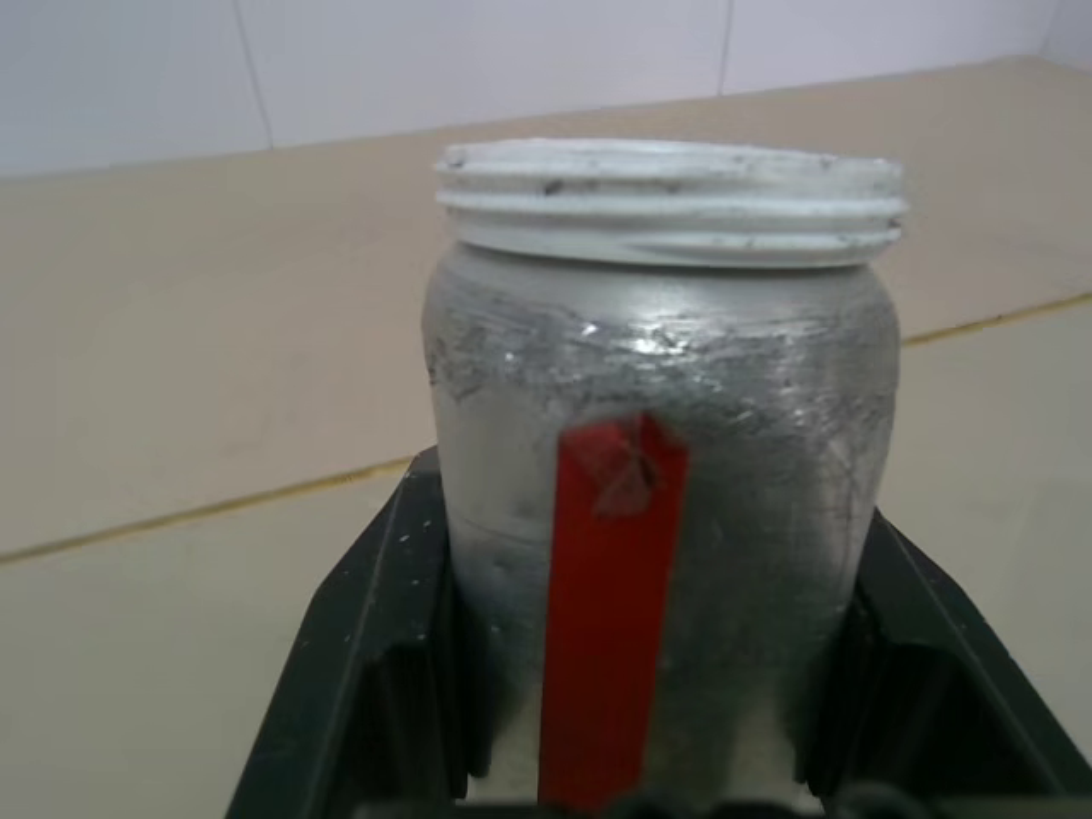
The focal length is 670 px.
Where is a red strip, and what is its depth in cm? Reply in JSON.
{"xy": [592, 763], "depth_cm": 6.1}
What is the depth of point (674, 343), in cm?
5.4
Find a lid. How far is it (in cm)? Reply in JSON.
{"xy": [604, 200], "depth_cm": 5.4}
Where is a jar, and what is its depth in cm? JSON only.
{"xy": [685, 282], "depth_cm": 5.5}
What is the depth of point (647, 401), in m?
0.054
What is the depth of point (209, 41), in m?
0.484
